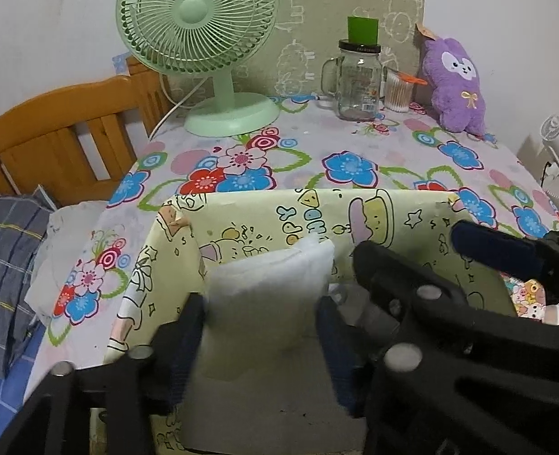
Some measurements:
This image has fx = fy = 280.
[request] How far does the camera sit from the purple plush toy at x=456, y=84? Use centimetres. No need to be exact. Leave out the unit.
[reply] 41
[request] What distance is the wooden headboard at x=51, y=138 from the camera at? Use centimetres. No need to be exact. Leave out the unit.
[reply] 54
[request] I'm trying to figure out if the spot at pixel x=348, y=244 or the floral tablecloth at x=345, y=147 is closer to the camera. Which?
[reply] spot at pixel x=348, y=244
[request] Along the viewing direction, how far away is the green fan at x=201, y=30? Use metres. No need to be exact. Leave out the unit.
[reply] 0.27
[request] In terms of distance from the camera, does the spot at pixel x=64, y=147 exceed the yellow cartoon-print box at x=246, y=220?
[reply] yep
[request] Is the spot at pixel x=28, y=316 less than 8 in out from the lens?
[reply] nope
